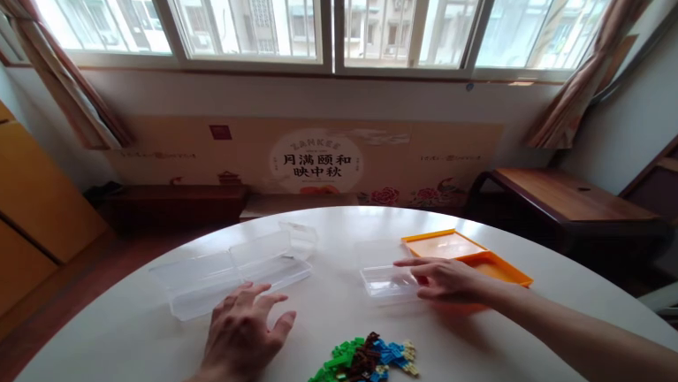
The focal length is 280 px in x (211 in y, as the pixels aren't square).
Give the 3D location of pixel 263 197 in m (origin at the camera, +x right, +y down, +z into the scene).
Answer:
(-0.518, 0.077, 2.038)

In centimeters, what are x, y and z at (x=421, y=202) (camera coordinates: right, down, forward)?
(63.6, 11.9, 216.9)

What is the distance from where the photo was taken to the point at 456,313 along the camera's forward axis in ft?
1.078

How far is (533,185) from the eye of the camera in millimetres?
1541

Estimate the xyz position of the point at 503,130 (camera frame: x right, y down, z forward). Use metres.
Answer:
(1.032, -0.482, 1.876)

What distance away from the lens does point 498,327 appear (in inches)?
12.02

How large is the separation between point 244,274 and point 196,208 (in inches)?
63.03

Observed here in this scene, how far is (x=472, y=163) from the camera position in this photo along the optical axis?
199.0cm

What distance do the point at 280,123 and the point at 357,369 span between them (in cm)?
176.1

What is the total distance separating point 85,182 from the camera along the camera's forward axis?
70.49 inches

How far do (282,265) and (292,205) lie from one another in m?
1.552

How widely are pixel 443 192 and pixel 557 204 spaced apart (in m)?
0.913

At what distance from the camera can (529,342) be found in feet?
0.926

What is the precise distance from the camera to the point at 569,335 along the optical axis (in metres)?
0.218

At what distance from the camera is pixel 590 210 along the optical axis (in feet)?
3.879

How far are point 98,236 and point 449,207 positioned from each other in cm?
228.7

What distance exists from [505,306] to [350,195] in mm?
1780

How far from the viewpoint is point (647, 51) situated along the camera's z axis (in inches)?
59.12
